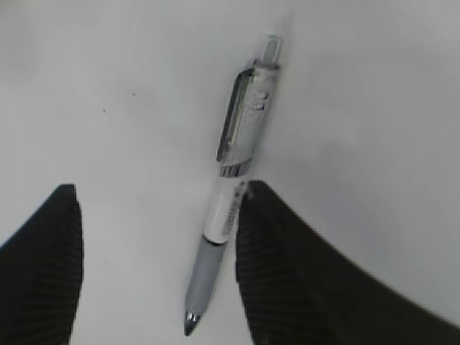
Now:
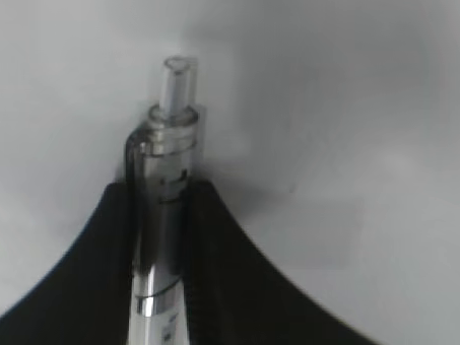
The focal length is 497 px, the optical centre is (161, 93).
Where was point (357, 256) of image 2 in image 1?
[362, 157]
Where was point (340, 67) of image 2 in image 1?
[348, 43]
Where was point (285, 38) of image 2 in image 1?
[320, 26]
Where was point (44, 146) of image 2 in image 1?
[190, 83]
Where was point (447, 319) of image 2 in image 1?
[419, 205]
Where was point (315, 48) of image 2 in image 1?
[335, 32]
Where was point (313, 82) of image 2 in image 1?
[334, 50]
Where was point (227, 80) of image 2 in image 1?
[290, 48]
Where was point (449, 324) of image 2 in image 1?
[421, 209]
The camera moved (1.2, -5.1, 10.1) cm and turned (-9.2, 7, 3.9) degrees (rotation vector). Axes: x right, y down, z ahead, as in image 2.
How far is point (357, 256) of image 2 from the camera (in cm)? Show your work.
Same point in image 1: (362, 157)
Lens distortion: small
Corrected for the turn = (362, 157) rotated by (9.2, -7, -3.9) degrees = (294, 65)
Parallax in y = 65 - 256 = -191 px
Pixels from centre = 65 - 93 = -28 px
Depth = (focal length × move down - pixels from centre × move ahead) / parallax = (497 × (-5.1) - (-28) × 10.1) / (-191) = (-2534.7 - (-282.8)) / (-191) = -2251.9 / (-191) = 11.8 cm
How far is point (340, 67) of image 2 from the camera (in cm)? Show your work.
Same point in image 1: (348, 43)
Lens distortion: small
Corrected for the turn = (348, 43) rotated by (9.2, -7, -3.9) degrees = (280, -47)
Parallax in y = -47 - 67 = -114 px
Pixels from centre = -47 - 93 = -140 px
Depth = (focal length × move down - pixels from centre × move ahead) / parallax = (497 × (-5.1) - (-140) × 10.1) / (-114) = (-2534.7 - (-1414)) / (-114) = -1120.7 / (-114) = 9.8 cm
